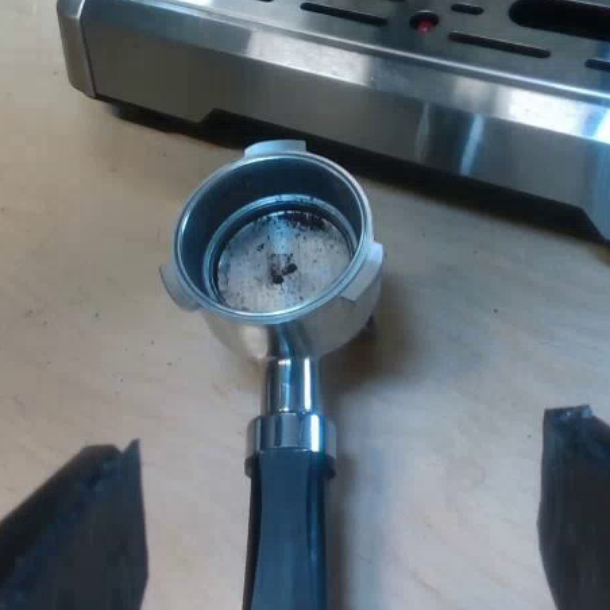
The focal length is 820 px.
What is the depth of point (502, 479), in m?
0.25
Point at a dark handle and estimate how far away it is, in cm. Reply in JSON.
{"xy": [285, 570], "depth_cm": 21.4}
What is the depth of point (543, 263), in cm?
29.8
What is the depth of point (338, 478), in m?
0.26
